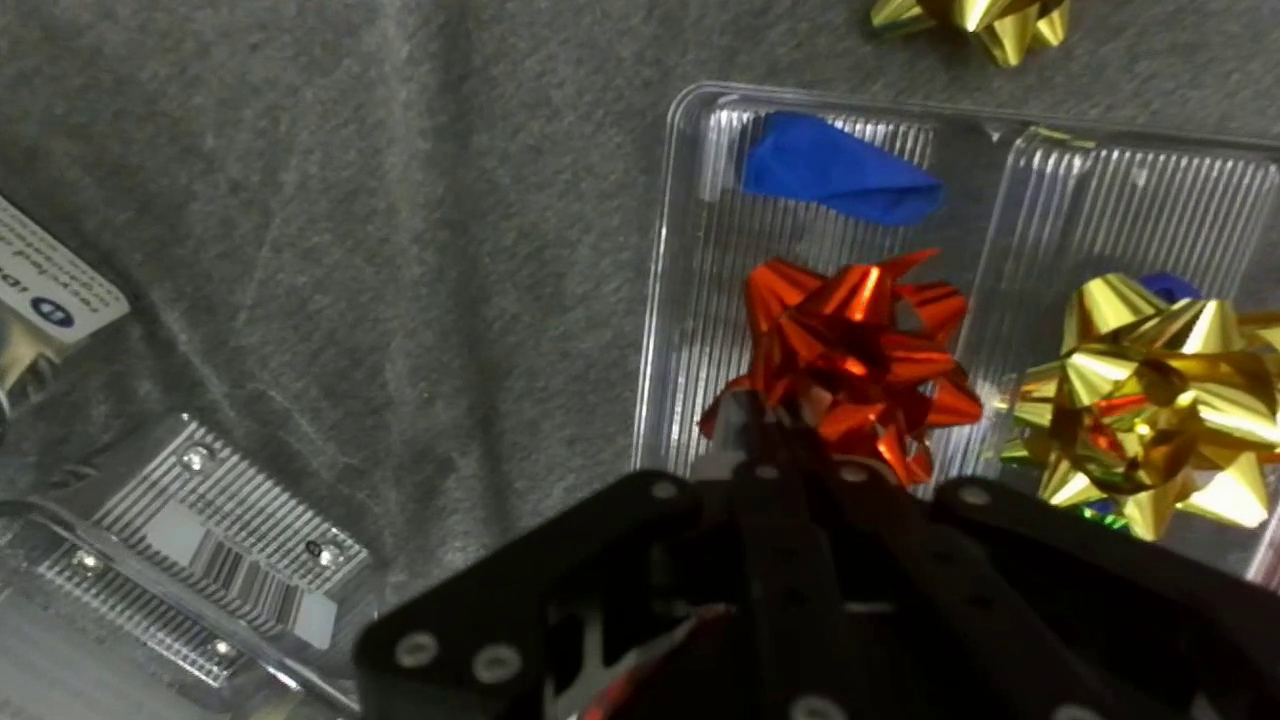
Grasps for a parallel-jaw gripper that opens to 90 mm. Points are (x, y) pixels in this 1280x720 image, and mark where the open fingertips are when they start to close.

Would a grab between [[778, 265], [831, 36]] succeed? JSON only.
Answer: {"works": true}

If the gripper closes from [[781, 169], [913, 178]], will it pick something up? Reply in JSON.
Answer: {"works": false, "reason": "too_narrow"}

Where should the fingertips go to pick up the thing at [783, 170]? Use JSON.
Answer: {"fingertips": [[806, 266], [872, 67]]}

